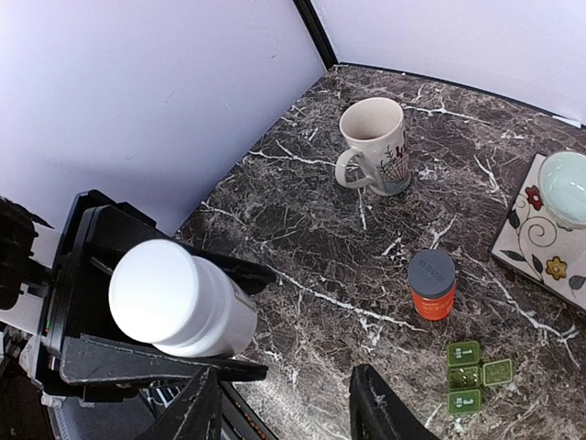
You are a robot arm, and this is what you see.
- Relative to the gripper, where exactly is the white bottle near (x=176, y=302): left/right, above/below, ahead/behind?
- Left 28 mm; up 36 mm; back 4 mm
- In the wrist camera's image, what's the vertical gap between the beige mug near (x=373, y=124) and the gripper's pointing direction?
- Up 26 mm
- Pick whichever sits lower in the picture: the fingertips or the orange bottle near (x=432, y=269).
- The fingertips
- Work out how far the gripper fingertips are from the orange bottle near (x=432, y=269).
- About 254 mm
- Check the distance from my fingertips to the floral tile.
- About 418 mm
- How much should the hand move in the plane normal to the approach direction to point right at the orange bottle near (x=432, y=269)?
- Right 151 mm; down 86 mm
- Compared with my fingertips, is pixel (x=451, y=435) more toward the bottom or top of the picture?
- Bottom
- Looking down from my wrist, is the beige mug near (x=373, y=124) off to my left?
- No
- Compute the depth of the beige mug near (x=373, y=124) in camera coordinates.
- About 446 mm
